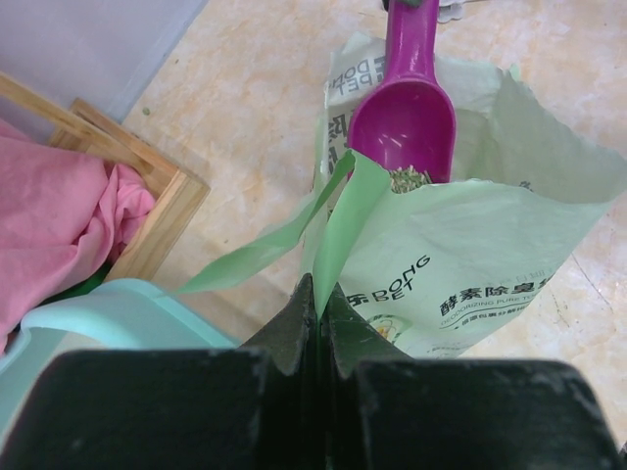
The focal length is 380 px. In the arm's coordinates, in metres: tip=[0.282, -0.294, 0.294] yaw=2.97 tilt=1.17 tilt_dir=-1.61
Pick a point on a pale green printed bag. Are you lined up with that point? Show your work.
Pale green printed bag: pixel (438, 263)
Going straight down, the gripper lands at: (402, 323)
Offset right in the image: about 0.045 m
Offset up in the image: about 0.011 m
Image right, in the arm's axes = (cos(yaw), sin(yaw)) = (cos(2.97), sin(2.97)) = (-0.985, 0.171)
Image up, in the arm's axes = (-sin(yaw), cos(yaw)) = (-0.171, -0.985)
Move = offset right * image right + offset up * image up = 0.045 * (-0.985, 0.171) + 0.011 * (-0.171, -0.985) = (-0.046, -0.003) m
New position = tip + move = (0.282, -0.294) + (-0.046, -0.003) = (0.236, -0.297) m
Distance to move = sqrt((-0.046)^2 + (-0.003)^2) = 0.046 m
Lined up (within 0.02 m)? 0.046 >= 0.02, so no
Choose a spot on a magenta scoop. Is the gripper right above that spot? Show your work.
Magenta scoop: pixel (402, 126)
Going straight down, the gripper lands at: (402, 323)
Offset right in the image: about 0.032 m
Offset up in the image: about 0.090 m
Image right, in the arm's axes = (cos(yaw), sin(yaw)) = (cos(2.97), sin(2.97)) = (-0.985, 0.171)
Image up, in the arm's axes = (-sin(yaw), cos(yaw)) = (-0.171, -0.985)
Move = offset right * image right + offset up * image up = 0.032 * (-0.985, 0.171) + 0.090 * (-0.171, -0.985) = (-0.047, -0.083) m
New position = tip + move = (0.282, -0.294) + (-0.047, -0.083) = (0.235, -0.377) m
Distance to move = sqrt((-0.047)^2 + (-0.083)^2) = 0.095 m
Lined up (within 0.02 m)? 0.095 >= 0.02, so no
